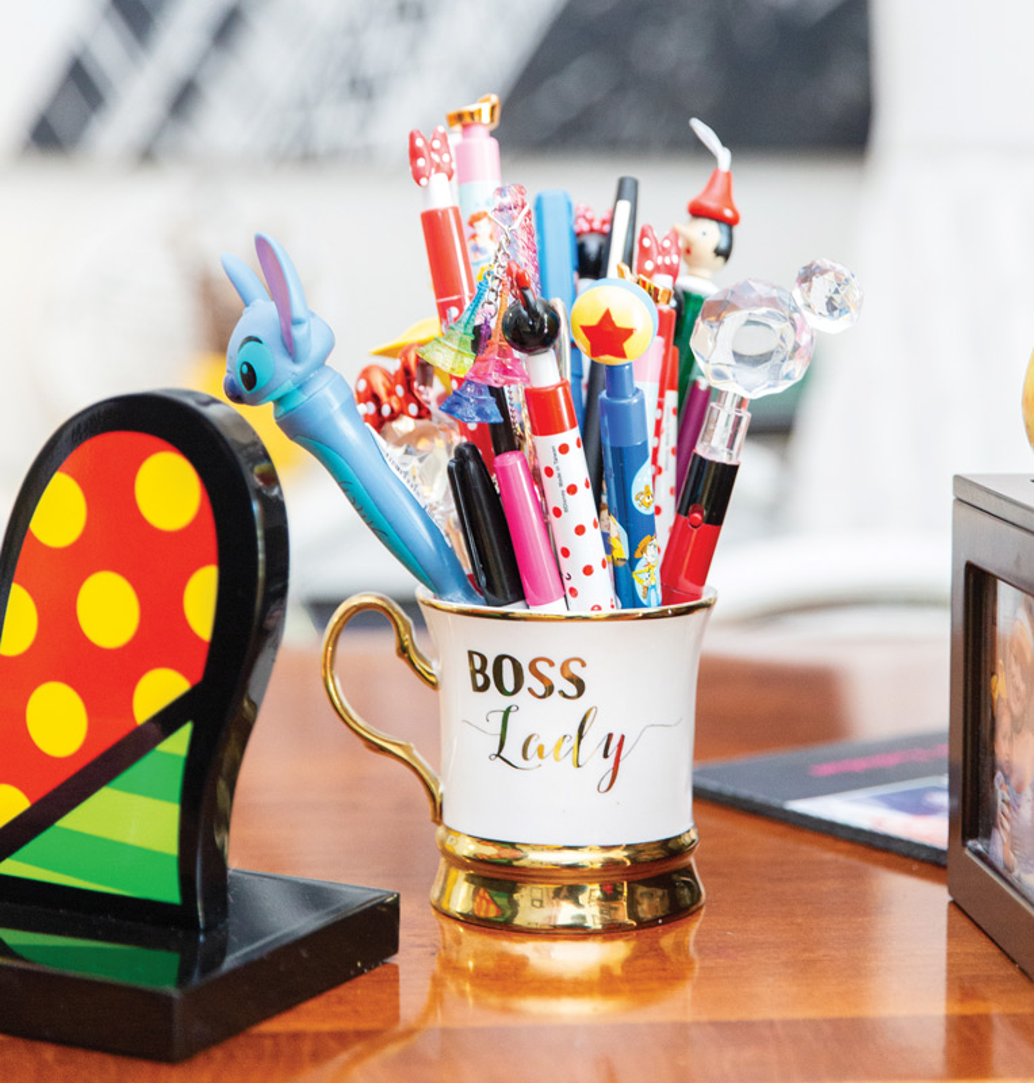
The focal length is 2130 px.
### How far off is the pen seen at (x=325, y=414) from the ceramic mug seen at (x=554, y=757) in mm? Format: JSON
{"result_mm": 124}

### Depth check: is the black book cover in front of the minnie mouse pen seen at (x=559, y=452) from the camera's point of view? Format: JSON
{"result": false}

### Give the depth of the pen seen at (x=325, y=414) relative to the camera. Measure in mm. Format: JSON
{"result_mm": 615}

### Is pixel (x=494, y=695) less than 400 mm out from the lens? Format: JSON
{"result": false}

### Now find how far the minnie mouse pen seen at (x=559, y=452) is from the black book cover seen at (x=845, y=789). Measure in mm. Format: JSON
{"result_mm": 242}

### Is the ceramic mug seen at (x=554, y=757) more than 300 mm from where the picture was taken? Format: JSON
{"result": true}

